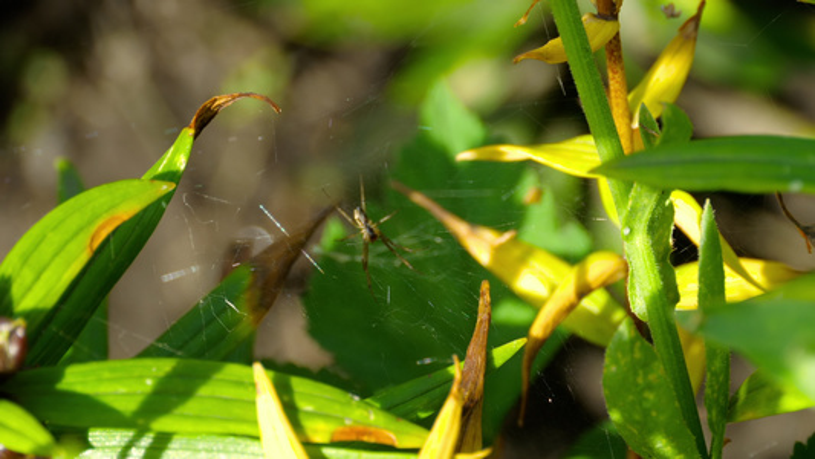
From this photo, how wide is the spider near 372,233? ~0.4in
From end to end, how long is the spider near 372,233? ~0.8in
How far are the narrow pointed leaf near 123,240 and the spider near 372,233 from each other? ~2.1in
